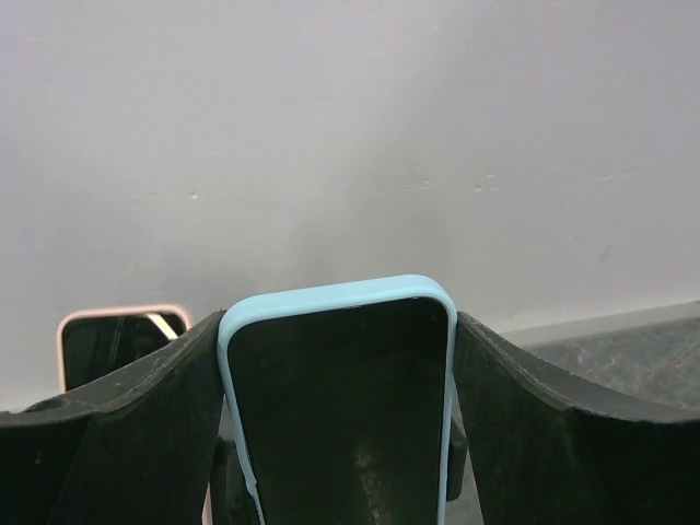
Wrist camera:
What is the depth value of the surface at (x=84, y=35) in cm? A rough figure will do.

24

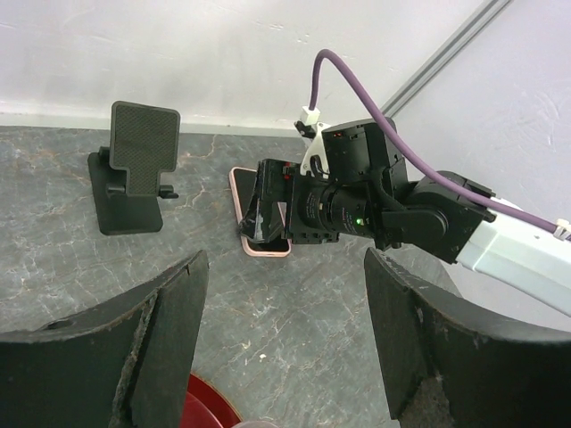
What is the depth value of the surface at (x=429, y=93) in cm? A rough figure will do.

78

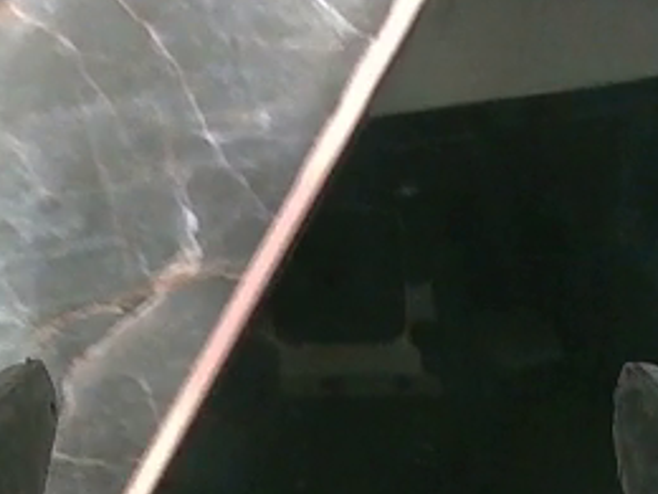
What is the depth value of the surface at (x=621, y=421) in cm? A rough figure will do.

15

